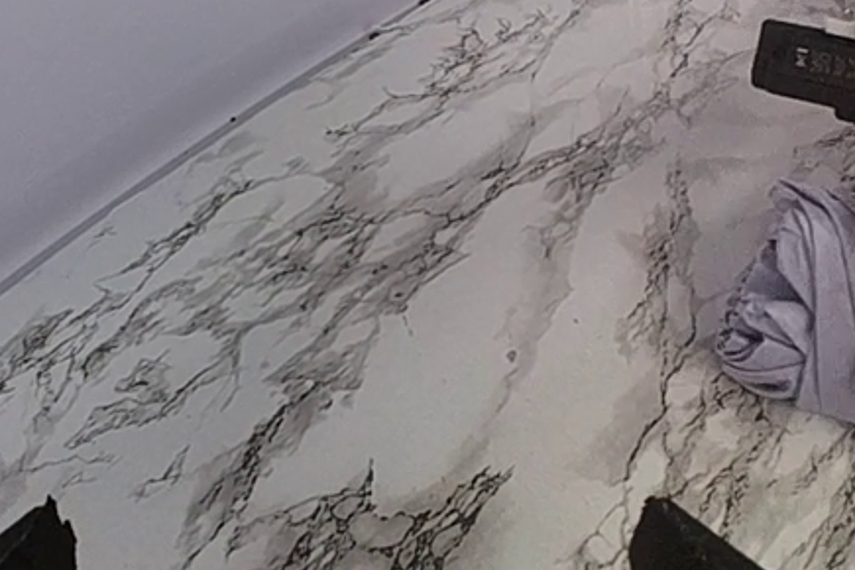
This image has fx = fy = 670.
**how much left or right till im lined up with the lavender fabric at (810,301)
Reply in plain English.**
The side offset from the fingertips to the lavender fabric at (810,301) works out to 6.2 in to the right.

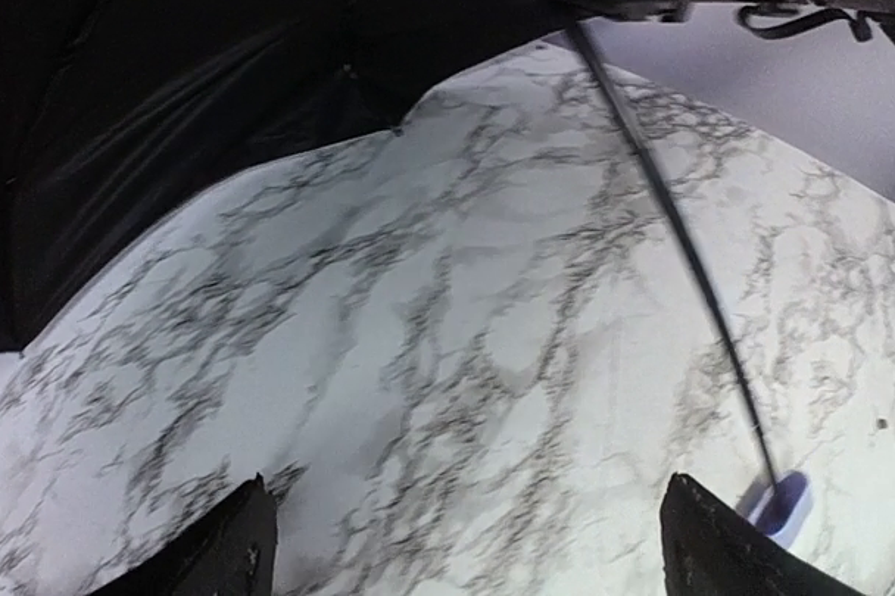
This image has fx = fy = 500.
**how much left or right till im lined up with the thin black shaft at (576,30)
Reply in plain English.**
The side offset from the fingertips to the thin black shaft at (576,30) works out to 1.8 in to the right.

